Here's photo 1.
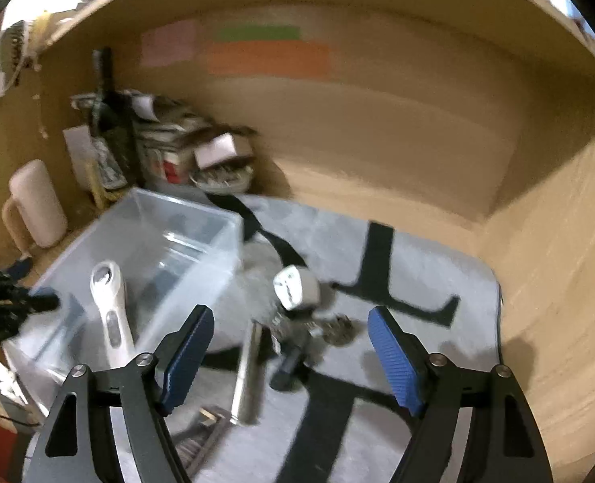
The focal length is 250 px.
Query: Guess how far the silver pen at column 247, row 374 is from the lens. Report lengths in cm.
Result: Approx. 19.5cm.
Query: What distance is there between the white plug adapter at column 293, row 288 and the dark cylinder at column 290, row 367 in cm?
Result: Approx. 7.8cm.
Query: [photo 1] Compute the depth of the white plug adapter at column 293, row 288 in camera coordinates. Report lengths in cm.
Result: Approx. 24.2cm.
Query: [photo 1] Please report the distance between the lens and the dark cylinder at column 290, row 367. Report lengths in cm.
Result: Approx. 19.5cm.
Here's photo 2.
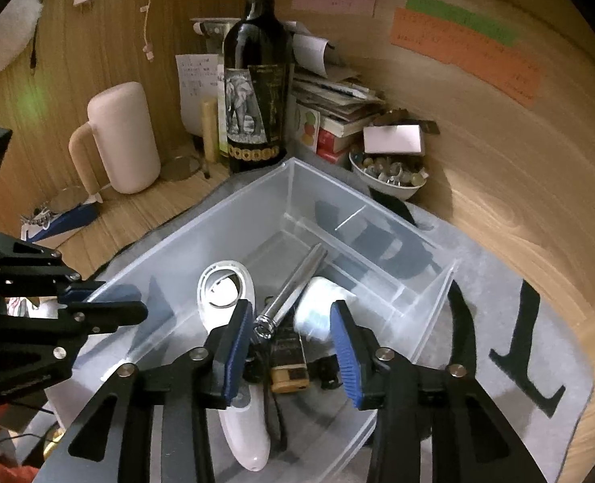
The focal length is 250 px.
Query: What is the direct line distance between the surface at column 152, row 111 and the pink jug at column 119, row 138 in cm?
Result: Approx. 10.6cm.
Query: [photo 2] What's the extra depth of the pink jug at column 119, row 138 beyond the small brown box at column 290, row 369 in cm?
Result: Approx. 9.0cm.
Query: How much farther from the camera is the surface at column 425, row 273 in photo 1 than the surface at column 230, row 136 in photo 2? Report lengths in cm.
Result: 4.5cm.
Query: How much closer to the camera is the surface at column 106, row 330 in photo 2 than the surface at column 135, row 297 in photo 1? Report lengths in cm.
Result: 13.3cm.
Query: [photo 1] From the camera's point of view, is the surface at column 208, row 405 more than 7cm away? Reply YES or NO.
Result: YES.
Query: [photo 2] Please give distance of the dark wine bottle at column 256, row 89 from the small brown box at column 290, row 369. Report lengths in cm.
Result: Approx. 24.5cm.
